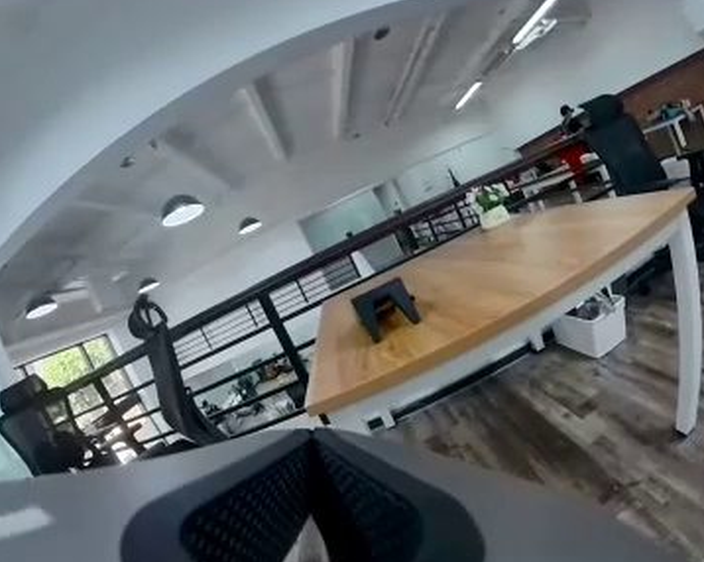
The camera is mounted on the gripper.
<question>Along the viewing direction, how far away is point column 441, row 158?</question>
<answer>6.4m.</answer>
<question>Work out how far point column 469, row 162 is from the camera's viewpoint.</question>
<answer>6.4m.</answer>
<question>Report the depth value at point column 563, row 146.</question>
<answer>1.6m.</answer>
